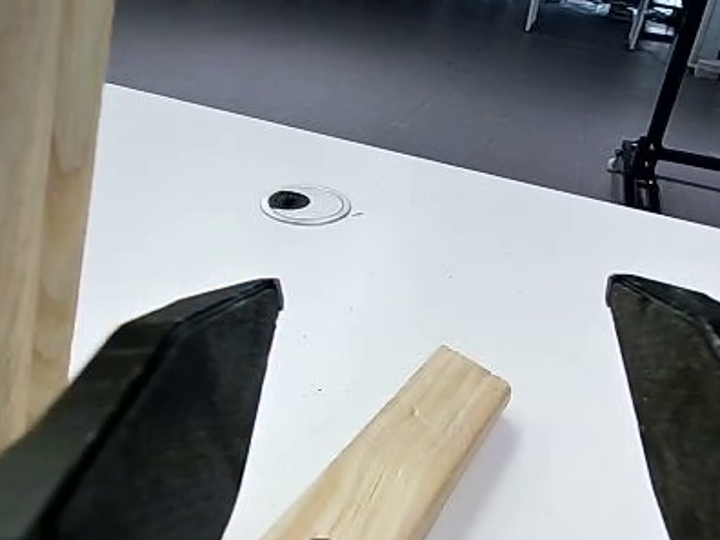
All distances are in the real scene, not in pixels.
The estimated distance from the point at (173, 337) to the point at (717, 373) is 7cm.
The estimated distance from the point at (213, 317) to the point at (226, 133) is 44cm.
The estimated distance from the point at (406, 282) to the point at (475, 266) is 5cm.
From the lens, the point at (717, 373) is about 6cm away.
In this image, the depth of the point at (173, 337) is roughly 7cm.
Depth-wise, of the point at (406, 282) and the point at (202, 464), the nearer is the point at (202, 464).
